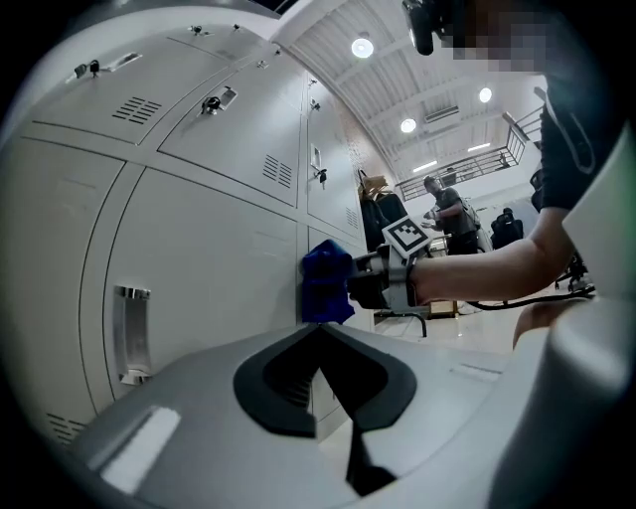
1. which one closer to camera, the spot at (323, 134) or the spot at (333, 228)?
spot at (333, 228)
2. which one closer to camera, the spot at (227, 202) or the spot at (369, 180)?
spot at (227, 202)
3. which one closer to camera, the spot at (387, 208) or the spot at (226, 186)?
spot at (226, 186)
4. the depth at the spot at (237, 272) (centimeters)? No need to be exact. Digits only.
19
